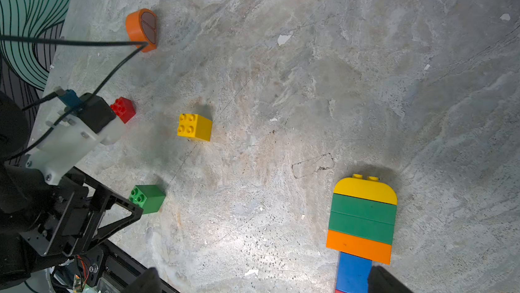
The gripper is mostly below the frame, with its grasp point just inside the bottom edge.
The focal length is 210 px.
side shift to align with the orange round-topped brick seen at (140, 22) (centimeters)	21.4 left
lens-to-blue oblong lego brick seen at (353, 267) distance (centimeters)	22.7
sensor-to-yellow square brick seen at (194, 124) distance (centimeters)	31.0
TCP vertical move in camera frame for the orange round-topped brick seen at (140, 22)	up
